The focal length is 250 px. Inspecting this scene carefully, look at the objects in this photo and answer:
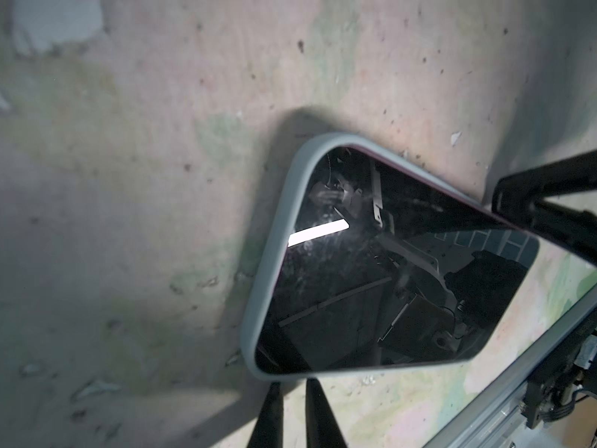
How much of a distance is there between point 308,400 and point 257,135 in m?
0.078

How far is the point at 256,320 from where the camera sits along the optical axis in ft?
0.248

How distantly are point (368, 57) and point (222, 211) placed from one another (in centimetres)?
6.3

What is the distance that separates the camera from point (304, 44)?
7.2 cm

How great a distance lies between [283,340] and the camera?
0.270 ft

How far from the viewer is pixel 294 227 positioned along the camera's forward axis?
7.5cm

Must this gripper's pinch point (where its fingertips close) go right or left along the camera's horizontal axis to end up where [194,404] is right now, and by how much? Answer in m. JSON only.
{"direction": "left", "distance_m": 0.030}

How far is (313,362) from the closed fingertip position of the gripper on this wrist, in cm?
1.3

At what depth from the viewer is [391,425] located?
13.5 cm

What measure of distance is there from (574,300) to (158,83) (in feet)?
1.212

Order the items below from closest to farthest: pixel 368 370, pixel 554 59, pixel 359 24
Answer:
1. pixel 359 24
2. pixel 368 370
3. pixel 554 59

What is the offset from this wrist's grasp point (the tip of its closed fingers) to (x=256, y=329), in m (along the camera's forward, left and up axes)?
(-0.014, 0.010, 0.027)

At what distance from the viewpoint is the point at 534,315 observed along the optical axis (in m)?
0.205

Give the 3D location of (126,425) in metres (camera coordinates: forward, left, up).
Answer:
(0.067, 0.050, -0.054)

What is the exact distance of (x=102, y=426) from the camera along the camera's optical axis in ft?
0.210

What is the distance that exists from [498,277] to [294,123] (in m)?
0.137

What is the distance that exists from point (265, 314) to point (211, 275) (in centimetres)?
2.0

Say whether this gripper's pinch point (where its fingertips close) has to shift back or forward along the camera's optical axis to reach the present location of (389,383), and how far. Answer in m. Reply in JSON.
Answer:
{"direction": "forward", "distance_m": 0.036}

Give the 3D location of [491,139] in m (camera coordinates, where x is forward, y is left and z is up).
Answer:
(0.123, -0.090, 0.036)

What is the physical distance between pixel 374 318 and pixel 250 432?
0.205 ft

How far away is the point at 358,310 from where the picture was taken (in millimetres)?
96

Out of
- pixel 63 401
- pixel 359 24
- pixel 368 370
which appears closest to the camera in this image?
pixel 63 401

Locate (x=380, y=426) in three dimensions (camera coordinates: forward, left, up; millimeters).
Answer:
(130, -45, -103)

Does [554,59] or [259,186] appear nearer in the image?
[259,186]

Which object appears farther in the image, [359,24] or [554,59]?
[554,59]

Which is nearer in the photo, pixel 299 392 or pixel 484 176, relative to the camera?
pixel 299 392

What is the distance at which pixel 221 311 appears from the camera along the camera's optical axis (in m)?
0.074
